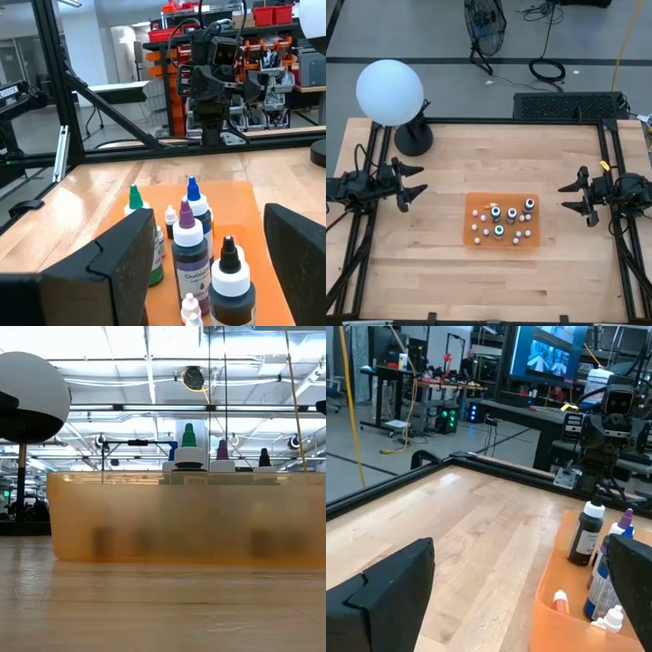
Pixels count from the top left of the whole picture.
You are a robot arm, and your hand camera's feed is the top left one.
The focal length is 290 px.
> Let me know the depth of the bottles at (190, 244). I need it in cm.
25.7 cm.
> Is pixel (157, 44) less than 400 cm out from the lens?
Yes.
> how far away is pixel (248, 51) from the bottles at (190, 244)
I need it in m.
2.158 m.
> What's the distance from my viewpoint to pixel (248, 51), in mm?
2120 mm.
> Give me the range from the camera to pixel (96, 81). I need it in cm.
512.0 cm.
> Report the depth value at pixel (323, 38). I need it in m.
0.501 m.
